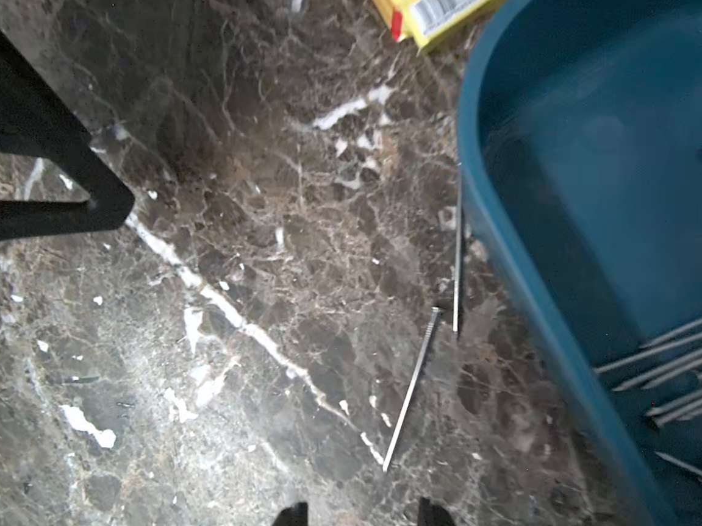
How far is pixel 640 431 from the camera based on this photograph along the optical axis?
0.17 meters

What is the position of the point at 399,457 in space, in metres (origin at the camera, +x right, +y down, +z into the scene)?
(0.021, 0.080, 0.176)

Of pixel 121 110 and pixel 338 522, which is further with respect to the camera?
pixel 121 110

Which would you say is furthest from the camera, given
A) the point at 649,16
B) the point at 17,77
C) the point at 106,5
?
the point at 106,5

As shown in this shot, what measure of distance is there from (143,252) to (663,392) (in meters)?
0.24

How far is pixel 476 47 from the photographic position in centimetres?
12.6

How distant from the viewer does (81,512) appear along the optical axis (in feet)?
0.61

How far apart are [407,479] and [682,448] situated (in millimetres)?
113

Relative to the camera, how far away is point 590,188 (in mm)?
179

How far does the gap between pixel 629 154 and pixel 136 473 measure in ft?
0.84

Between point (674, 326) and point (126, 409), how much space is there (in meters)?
0.24

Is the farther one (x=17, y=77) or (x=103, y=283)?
(x=103, y=283)

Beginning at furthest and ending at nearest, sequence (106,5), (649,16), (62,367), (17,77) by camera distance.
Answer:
(106,5)
(62,367)
(649,16)
(17,77)

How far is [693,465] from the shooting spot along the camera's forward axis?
16.0cm

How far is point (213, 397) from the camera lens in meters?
0.19

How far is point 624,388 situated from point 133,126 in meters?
0.25

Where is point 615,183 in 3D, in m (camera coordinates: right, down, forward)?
(0.115, -0.032, 0.178)

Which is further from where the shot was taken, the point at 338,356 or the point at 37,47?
the point at 37,47

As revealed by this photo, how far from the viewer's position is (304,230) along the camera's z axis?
0.631 feet

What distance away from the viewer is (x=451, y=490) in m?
0.17

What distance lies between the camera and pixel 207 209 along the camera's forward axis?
0.20 meters

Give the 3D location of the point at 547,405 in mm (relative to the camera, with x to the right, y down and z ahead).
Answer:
(85, 57, 173)

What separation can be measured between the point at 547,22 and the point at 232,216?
0.14 meters
